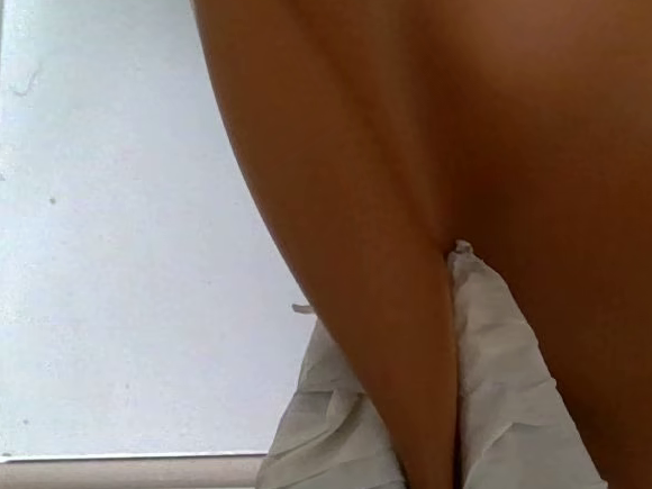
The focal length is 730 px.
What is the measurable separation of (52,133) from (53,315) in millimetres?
58

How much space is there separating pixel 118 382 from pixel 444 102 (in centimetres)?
13.7

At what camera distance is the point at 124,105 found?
0.783ft

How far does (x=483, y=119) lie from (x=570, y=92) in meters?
0.023

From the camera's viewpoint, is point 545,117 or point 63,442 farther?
point 63,442

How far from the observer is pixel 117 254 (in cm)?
23.6

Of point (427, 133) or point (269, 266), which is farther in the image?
point (269, 266)

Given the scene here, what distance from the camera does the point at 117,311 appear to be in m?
0.235

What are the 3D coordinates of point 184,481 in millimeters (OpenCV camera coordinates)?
(-45, 76, 228)

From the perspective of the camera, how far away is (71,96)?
237 mm

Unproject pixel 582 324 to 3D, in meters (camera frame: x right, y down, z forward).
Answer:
(0.064, 0.020, 0.180)

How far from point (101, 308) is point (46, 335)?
0.063ft

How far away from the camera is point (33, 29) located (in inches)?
9.30

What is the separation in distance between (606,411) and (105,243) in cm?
15.8

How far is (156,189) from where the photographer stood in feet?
0.776

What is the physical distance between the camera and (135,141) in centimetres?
23.8

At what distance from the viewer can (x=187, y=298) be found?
234 mm

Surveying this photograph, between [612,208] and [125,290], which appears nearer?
[612,208]

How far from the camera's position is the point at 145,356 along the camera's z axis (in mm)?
233

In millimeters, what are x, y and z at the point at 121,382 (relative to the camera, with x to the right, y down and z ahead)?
(-66, 45, 232)

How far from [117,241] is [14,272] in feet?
0.110
